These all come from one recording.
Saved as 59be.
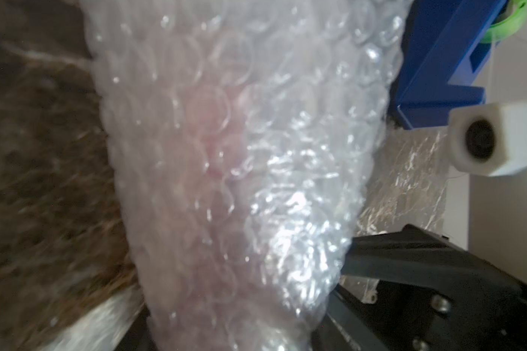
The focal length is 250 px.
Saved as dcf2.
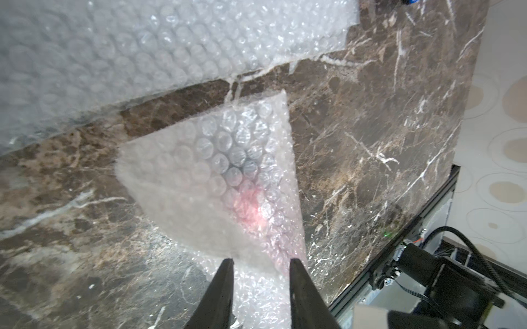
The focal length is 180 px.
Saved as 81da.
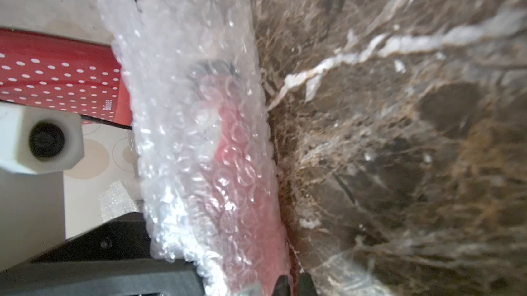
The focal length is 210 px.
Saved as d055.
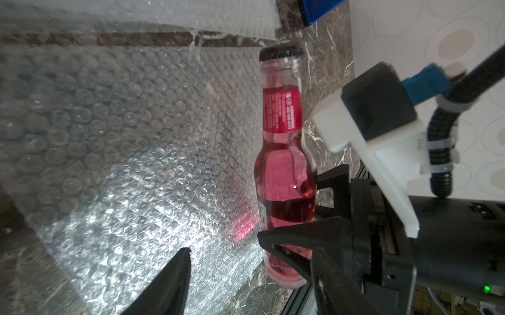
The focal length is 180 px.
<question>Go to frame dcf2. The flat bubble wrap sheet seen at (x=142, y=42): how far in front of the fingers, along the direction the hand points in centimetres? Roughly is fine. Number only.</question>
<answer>6</answer>
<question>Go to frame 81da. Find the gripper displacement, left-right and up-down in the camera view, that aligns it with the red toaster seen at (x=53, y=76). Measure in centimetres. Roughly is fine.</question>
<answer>left 31, up 6</answer>
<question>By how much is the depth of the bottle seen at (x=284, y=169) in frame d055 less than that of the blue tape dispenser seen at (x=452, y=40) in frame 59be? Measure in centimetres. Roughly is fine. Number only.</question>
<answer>9</answer>
